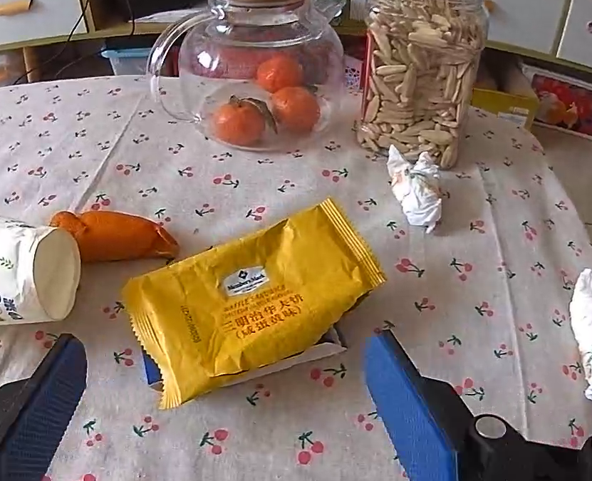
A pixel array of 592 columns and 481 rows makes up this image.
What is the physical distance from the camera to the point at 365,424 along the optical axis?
0.207 metres

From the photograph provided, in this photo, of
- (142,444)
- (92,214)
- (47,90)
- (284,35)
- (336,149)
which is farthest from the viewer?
(47,90)

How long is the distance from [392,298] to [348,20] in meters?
0.714

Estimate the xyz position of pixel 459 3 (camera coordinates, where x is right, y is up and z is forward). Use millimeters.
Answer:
(119, 158, 255)

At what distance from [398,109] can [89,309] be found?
0.254m

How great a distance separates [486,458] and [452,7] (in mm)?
280

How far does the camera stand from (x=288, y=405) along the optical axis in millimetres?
213

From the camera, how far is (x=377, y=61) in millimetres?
293

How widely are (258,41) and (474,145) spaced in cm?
20.4

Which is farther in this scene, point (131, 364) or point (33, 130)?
point (33, 130)

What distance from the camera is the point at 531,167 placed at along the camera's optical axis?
1.168 ft

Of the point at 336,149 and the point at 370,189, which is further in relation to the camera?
the point at 336,149

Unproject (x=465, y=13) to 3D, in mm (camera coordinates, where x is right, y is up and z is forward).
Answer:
(124, 154, 260)

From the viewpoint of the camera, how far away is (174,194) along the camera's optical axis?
0.304 meters

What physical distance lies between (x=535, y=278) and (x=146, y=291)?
249mm

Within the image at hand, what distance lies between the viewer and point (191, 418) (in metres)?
0.204

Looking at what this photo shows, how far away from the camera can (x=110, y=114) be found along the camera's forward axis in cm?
36.3

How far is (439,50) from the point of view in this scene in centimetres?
26.5

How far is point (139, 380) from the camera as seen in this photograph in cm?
21.4

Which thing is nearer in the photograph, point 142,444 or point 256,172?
point 142,444

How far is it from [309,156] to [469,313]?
0.167 metres

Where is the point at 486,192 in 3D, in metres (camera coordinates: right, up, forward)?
(0.149, 0.035, 0.318)

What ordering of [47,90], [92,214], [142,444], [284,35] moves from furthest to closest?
1. [47,90]
2. [284,35]
3. [92,214]
4. [142,444]
